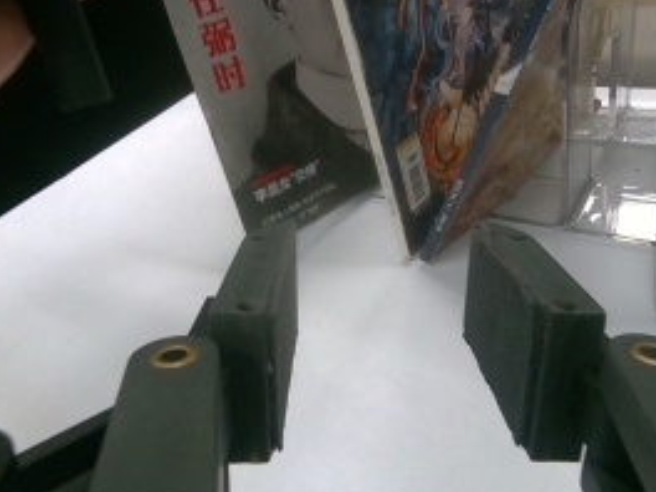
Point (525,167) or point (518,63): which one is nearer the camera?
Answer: point (518,63)
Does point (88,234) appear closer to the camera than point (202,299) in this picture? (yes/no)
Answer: no
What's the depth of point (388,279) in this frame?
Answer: 30 cm
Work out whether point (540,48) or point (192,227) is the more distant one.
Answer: point (192,227)
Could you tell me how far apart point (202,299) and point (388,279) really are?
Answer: 11 cm
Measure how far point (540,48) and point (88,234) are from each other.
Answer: 35 cm
